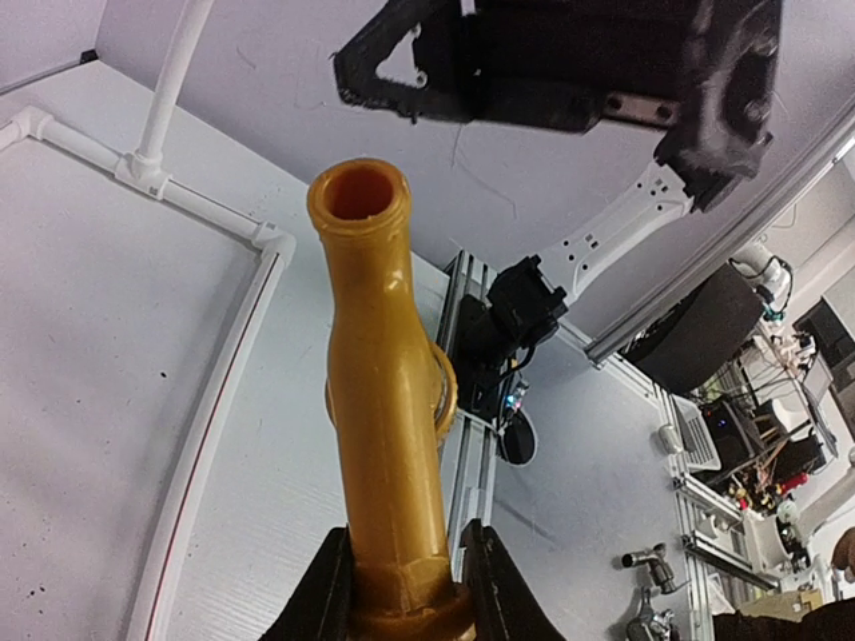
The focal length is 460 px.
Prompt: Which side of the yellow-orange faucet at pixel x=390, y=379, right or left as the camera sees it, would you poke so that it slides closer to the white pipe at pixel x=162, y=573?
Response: Right

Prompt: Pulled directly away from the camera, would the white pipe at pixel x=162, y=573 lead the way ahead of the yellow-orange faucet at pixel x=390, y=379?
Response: Yes

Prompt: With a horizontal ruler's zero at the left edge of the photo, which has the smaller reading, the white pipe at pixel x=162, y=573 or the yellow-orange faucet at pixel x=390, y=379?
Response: The white pipe

